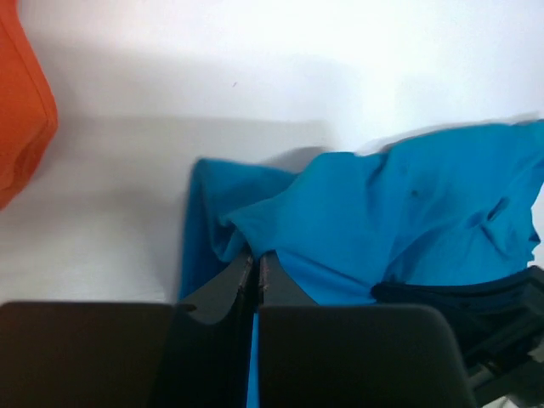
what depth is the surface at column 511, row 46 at 39.3 centimeters
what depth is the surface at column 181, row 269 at 18.3 centimeters
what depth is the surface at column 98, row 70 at 14.7 centimeters
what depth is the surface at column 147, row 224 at 17.1 centimeters
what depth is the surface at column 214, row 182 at 18.3 centimeters
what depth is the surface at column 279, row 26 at 19.9 centimeters
